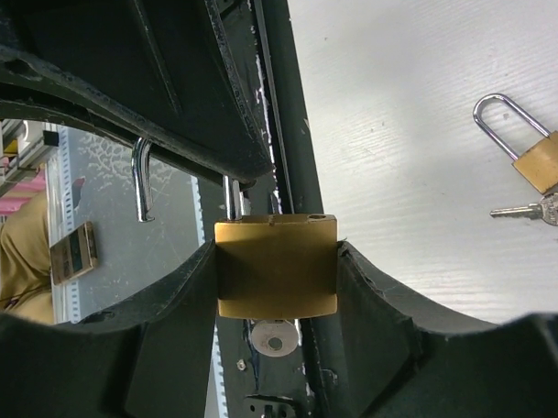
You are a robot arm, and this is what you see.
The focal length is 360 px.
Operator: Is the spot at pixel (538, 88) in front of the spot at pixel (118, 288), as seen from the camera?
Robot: Yes.
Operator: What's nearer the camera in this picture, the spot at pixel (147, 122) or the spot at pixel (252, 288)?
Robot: spot at pixel (147, 122)
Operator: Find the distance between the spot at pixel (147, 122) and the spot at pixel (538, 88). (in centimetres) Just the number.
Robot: 23.7
